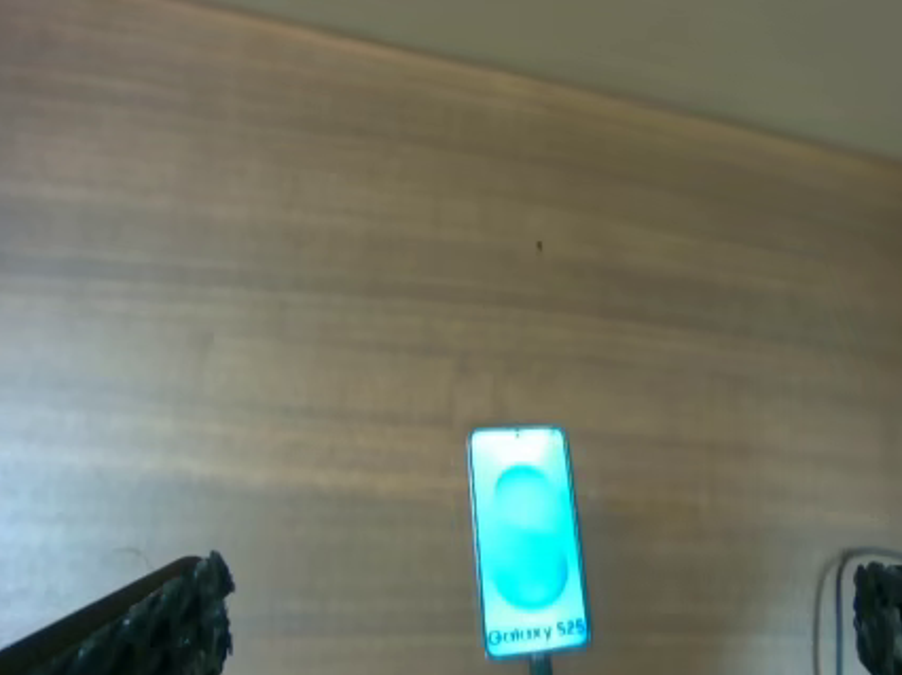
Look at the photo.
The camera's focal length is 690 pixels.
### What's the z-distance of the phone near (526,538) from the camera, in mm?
Close to 456 mm.

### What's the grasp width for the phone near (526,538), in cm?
7.0 cm wide.

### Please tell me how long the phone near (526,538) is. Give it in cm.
Roughly 14.6 cm.

